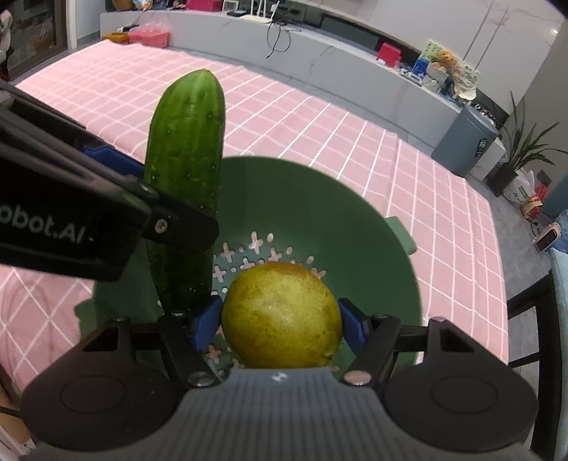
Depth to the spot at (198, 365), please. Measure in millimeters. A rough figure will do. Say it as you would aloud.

sixty-two millimetres

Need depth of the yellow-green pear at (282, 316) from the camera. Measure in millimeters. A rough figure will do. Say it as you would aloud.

one hundred six millimetres

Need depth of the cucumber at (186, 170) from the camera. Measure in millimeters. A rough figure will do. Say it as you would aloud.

one hundred three millimetres

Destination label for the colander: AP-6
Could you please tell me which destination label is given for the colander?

The destination label given for the colander is AP-6.

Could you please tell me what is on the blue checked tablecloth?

The checked tablecloth is actually pink and white, and a green colander is on it.

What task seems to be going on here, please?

The gripper seems to be picking up or placing a rounded yellow-green item in the colander.

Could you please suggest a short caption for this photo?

Gripper reaching into a green colander

